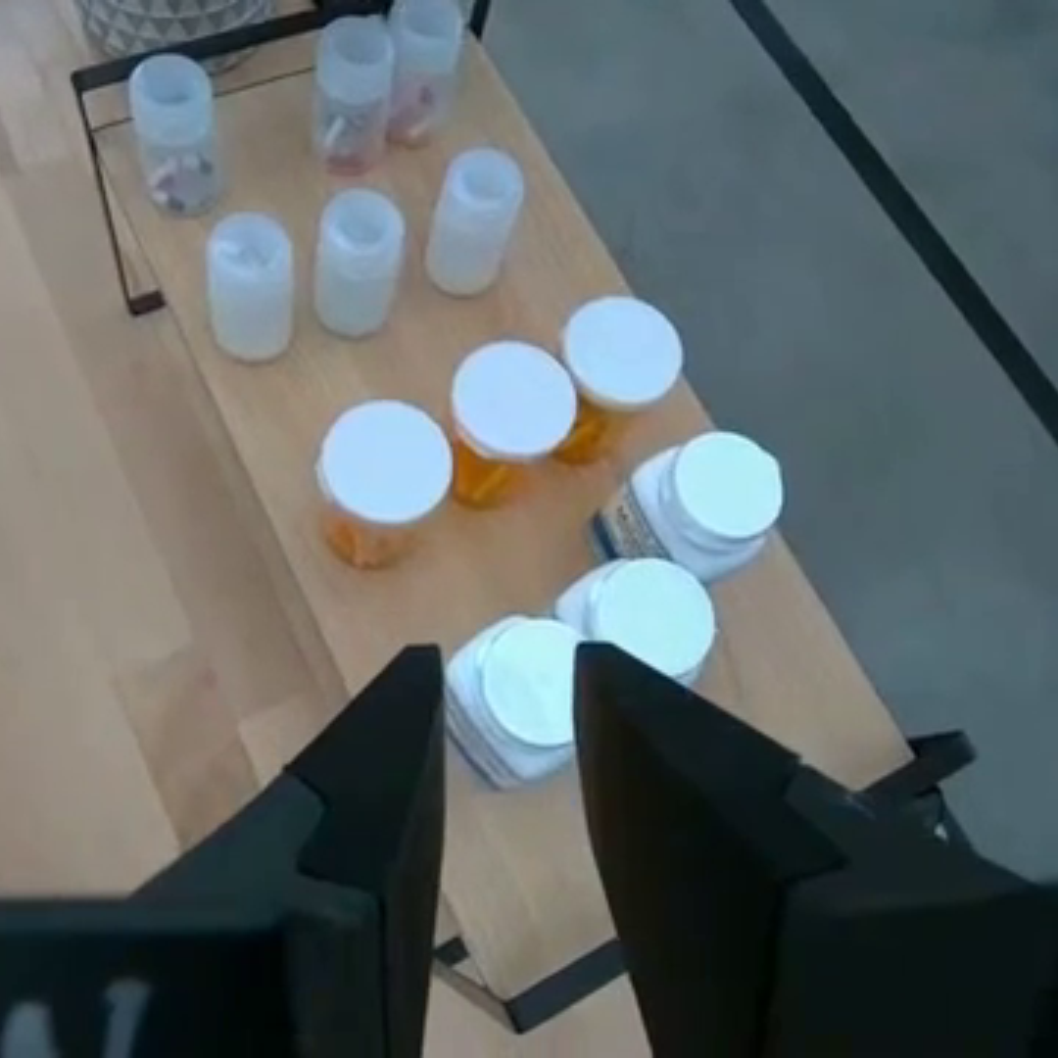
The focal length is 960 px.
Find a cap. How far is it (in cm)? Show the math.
Position in the image: (509, 395)
Edges: (454, 401), (574, 401)
Apparent span = 574 - 454 = 120 px
Actual span ≈ 4.3 cm
Distance from the camera = focal length × actual span / apparent span = 960 × 4.3 / 120 = 34.4 cm
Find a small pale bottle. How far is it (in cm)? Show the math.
Position in the image: (483, 189)
Edges: (453, 291), (495, 151)
Apparent span = √((495 - 453)² + (291 - 151)²) = 146 px
Actual span ≈ 6.1 cm
Distance from the camera = focal length × actual span / apparent span = 960 × 6.1 / 146 = 40.1 cm
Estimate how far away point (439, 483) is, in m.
0.326
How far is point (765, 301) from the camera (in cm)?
159.8
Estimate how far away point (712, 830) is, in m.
0.070
